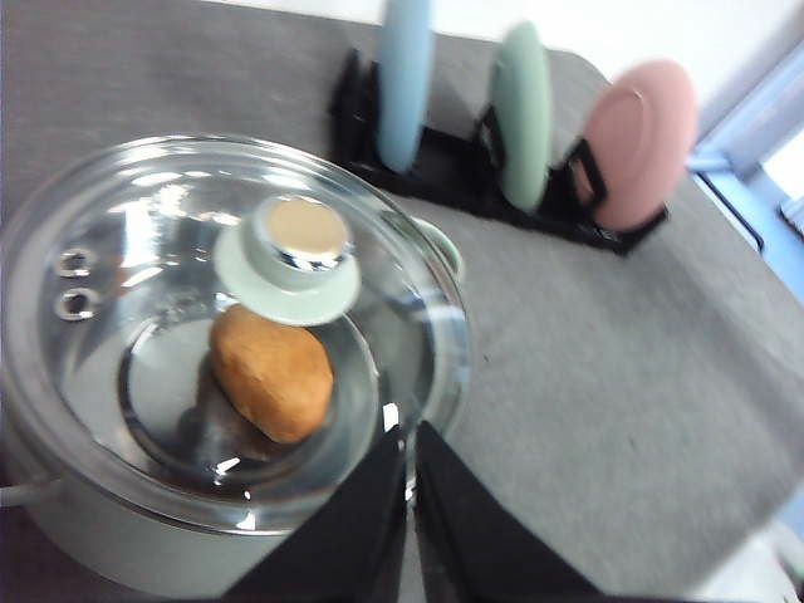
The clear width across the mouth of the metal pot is 23 centimetres.
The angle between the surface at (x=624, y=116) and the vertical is 11°.
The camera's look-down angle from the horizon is 46°.
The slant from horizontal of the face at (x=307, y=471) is 10°.
